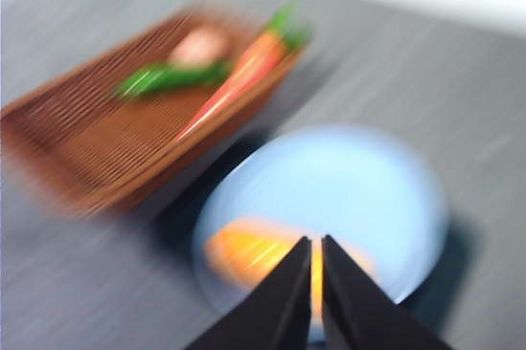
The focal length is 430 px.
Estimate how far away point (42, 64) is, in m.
0.63
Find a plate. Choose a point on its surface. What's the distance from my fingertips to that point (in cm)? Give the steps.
Where the fingertips would meet: pixel (317, 248), depth ≈ 12.3 cm
Plate: pixel (364, 185), depth ≈ 43.1 cm
Ahead = object depth − fingertip depth = 43.1 − 12.3 = 30.8 cm
Right of the fingertips ≈ 4.9 cm
Down from the fingertips ≈ 1.1 cm
Total distance = √(ahead² + right² + down²) = √(30.8² + 4.9² + 1.1²) = 31.2 cm
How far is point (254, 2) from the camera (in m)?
0.77
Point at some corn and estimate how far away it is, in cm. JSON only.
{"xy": [251, 250], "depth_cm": 34.2}
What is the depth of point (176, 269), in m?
0.38
